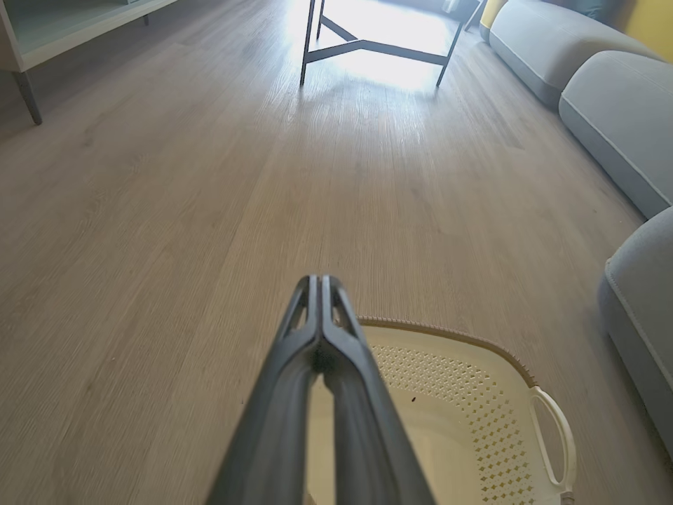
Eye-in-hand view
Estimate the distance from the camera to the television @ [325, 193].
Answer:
I can't spot any television.
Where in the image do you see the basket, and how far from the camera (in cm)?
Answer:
[480, 393], 48.7 centimetres
